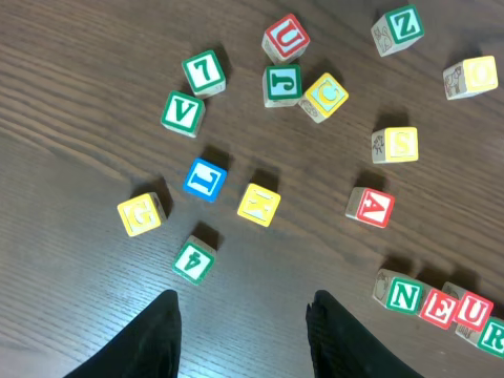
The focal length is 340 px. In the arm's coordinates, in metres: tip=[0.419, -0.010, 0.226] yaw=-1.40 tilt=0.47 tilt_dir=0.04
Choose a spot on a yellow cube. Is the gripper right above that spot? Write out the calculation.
Yellow cube: pixel (261, 200)
Where the gripper would land: (224, 225)
Gap right in the image ≈ 0.032 m
Gap up in the image ≈ 0.026 m
Image right, in the arm's axes = (cos(yaw), sin(yaw)) = (cos(-1.40), sin(-1.40)) = (0.170, -0.985)
Image up, in the arm's axes = (-sin(yaw), cos(yaw)) = (0.985, 0.170)
Move = gap right × image right + gap up × image up = 0.032 × (0.170, -0.985) + 0.026 × (0.985, 0.170) = (0.031, -0.027) m
Target = tip + move = (0.419, -0.010) + (0.031, -0.027) = (0.450, -0.037) m
Distance to move = √(0.031² + (-0.027)²) = 0.041 m
Lined up (within 0.02 m)? 0.041 ≥ 0.02, so no
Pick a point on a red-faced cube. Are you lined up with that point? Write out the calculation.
Red-faced cube: pixel (441, 305)
Where the gripper would land: (224, 225)
Gap right in the image ≈ 0.197 m
Gap up in the image ≈ -0.069 m
Image right, in the arm's axes = (cos(yaw), sin(yaw)) = (cos(-1.40), sin(-1.40)) = (0.170, -0.985)
Image up, in the arm's axes = (-sin(yaw), cos(yaw)) = (0.985, 0.170)
Move = gap right × image right + gap up × image up = 0.197 × (0.170, -0.985) + (-0.069) × (0.985, 0.170) = (-0.034, -0.206) m
Target = tip + move = (0.419, -0.010) + (-0.034, -0.206) = (0.385, -0.216) m
Distance to move = √((-0.034)² + (-0.206)²) = 0.209 m
Lined up (within 0.02 m)? 0.209 ≥ 0.02, so no
